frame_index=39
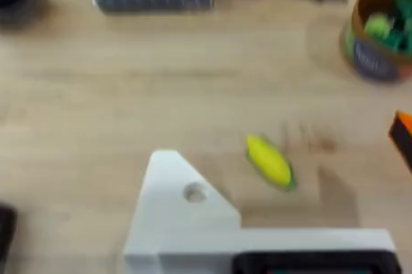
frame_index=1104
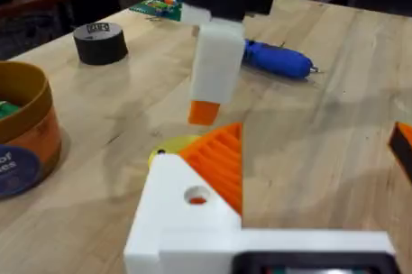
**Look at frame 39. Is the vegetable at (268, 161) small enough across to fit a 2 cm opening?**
No.

